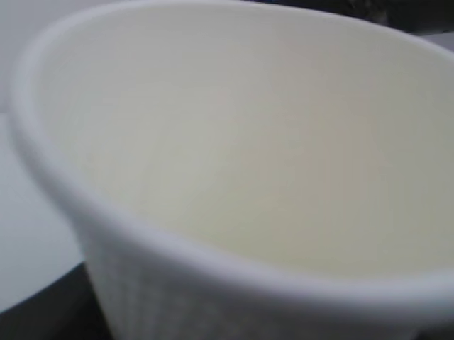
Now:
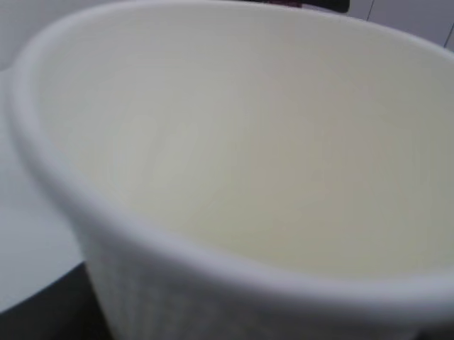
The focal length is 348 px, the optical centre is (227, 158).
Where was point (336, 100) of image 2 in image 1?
out of view
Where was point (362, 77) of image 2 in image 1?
out of view
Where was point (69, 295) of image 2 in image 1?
on the gripper
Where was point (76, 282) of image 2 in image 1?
on the gripper
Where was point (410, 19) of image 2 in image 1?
out of view
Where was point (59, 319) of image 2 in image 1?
on the gripper
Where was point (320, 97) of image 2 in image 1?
out of view
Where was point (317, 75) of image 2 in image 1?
out of view
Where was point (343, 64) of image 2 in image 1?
out of view
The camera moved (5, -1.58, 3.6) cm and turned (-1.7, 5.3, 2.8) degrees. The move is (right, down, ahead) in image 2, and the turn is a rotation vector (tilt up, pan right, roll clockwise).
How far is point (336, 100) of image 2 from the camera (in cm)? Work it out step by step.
Same point in image 1: out of view, so can't triangulate
Depth by eye: about 9.9 cm
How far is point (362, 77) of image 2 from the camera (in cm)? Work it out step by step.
Same point in image 1: out of view, so can't triangulate
Depth by eye: about 9.3 cm
